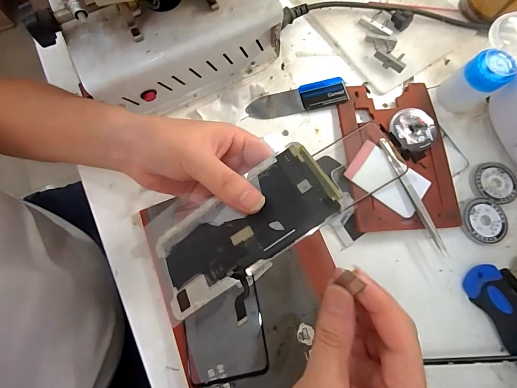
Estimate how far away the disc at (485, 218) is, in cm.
33.7
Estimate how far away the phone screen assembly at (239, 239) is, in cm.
22.0
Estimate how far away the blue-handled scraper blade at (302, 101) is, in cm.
37.9
